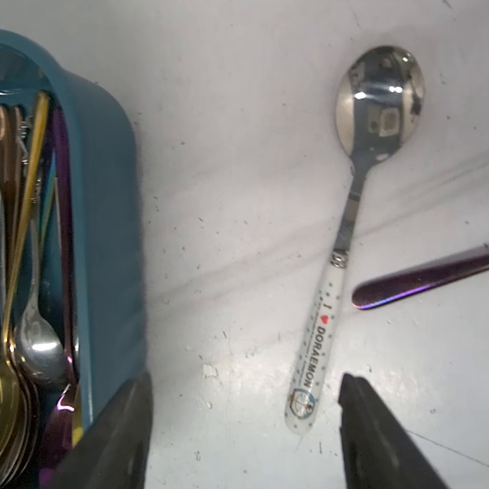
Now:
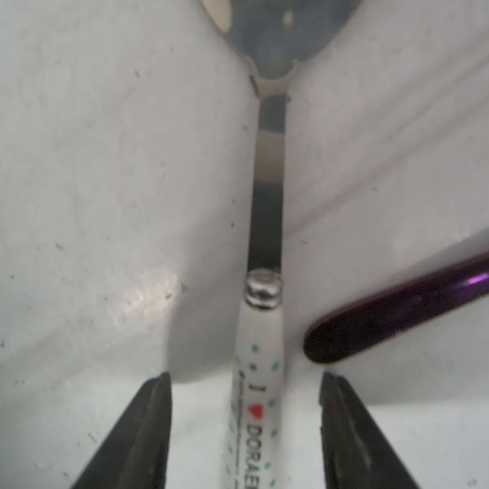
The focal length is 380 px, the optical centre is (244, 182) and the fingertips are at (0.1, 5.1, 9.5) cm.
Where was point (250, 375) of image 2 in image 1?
[325, 298]
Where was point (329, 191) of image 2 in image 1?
[376, 222]
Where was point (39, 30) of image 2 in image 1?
[269, 131]
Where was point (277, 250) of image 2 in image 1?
[347, 244]
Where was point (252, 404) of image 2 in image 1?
[323, 315]
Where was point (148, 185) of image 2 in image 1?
[296, 202]
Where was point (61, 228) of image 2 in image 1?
[249, 213]
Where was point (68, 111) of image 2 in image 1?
[271, 164]
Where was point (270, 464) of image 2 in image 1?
[324, 355]
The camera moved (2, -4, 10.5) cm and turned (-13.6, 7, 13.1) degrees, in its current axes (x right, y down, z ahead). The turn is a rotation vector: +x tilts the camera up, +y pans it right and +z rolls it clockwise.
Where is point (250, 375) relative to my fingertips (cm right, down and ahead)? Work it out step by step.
In image 1: (325, 298)
Lens distortion: small
Without the rotation = (325, 298) rotated by (13.6, -7, -13.1) degrees = (288, 189)
Disparity in y = 189 - 375 = -186 px
Pixels from centre = 189 - 182 = 7 px
Depth = (focal length × move down - pixels from centre × move ahead) / disparity = (380 × (-4) - 7 × 10.5) / (-186) = (-1520 - 73.5) / (-186) = -1593.5 / (-186) = 8.6 cm
Right of the camera ≈ 0.1 cm
Down from the camera ≈ 4.1 cm
Offset = (right, down, depth) - fingertips = (0.1, 4.1, 8.6) - (0.1, 5.1, 9.5) = (0.0, -1.0, -0.9) cm
If I closed now, would that point be between the fingertips? maybe
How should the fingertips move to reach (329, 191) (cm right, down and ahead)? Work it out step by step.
In image 1: (376, 222)
Lens distortion: small, but non-square pixels can throw off triangulation
Estimated depth ≈ 8.0 cm
Right of the camera = (x - centre x) × depth / focal length = (329 - 244) × 8.0 / 380 = 1.8 cm
Down from the camera = (y - centre y) × depth / focal length = (191 - 182) × 8.0 / 380 = 0.2 cm
Offset = (right, down, depth) - fingertips = (1.8, 0.2, 8.0) - (0.1, 5.1, 9.5) = (1.7, -4.9, -1.5) cm
If I closed now, would that point be between the fingertips? no
